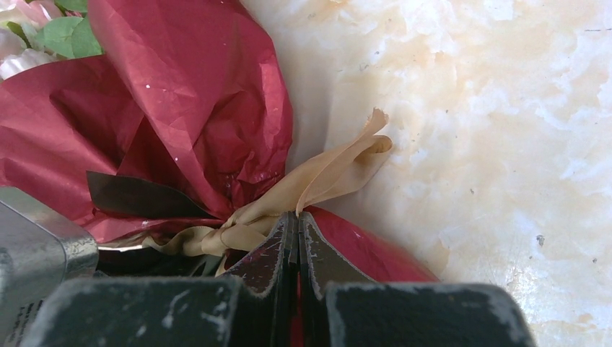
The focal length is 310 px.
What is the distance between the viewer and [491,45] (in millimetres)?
202

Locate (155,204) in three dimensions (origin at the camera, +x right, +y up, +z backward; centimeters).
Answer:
(-8.0, -1.6, -16.5)

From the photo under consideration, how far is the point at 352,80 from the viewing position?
0.758ft

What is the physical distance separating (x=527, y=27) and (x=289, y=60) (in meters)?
0.165

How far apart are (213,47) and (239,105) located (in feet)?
0.109

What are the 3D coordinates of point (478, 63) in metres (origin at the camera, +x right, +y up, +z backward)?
(0.113, 0.073, -0.203)

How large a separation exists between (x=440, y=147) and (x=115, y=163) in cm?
21.0

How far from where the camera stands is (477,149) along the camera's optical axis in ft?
0.641

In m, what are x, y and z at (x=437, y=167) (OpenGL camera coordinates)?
(0.085, 0.005, -0.201)

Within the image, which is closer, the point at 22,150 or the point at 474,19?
the point at 22,150

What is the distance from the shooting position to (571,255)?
0.559 ft

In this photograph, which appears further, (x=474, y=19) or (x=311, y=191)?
(x=474, y=19)

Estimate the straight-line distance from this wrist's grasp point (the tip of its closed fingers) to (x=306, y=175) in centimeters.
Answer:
2.4

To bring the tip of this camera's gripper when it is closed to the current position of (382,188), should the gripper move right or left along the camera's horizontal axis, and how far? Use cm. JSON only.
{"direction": "right", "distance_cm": 5.6}

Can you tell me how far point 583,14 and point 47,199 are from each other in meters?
0.345

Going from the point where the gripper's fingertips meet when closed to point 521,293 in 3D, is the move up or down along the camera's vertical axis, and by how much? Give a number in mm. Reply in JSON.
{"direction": "down", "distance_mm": 47}

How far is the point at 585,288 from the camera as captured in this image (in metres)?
0.166

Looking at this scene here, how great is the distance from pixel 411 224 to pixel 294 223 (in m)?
0.106

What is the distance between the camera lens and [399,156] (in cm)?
21.1

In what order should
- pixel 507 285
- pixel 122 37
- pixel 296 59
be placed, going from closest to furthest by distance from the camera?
pixel 122 37, pixel 507 285, pixel 296 59

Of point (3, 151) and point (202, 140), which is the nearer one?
point (202, 140)

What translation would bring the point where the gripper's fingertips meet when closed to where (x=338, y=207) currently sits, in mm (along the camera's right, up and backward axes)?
(27, -2, -70)

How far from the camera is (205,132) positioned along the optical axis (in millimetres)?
164

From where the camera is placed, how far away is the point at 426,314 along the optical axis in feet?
0.103

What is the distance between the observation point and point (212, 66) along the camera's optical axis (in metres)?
0.165

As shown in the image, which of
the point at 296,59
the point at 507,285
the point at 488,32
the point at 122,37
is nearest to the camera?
the point at 122,37

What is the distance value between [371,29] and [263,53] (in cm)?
9.3
